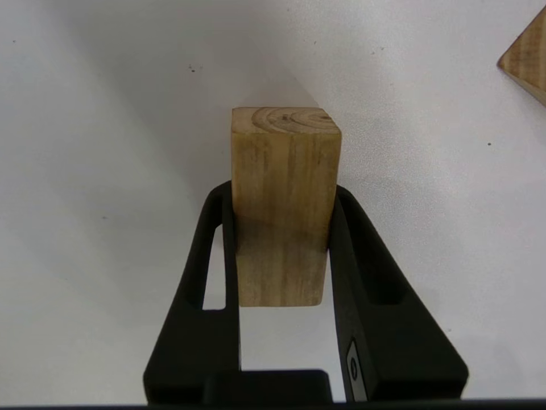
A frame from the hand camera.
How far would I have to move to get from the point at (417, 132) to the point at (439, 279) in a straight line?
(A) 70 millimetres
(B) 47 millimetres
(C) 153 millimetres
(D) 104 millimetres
(A)
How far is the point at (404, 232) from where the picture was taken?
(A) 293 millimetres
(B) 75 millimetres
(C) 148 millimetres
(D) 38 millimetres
(C)
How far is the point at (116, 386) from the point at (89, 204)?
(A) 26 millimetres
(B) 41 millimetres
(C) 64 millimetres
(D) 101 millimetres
(D)
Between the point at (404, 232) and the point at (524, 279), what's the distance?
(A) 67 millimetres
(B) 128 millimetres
(A)
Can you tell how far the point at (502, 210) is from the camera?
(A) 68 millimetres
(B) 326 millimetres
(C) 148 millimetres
(C)
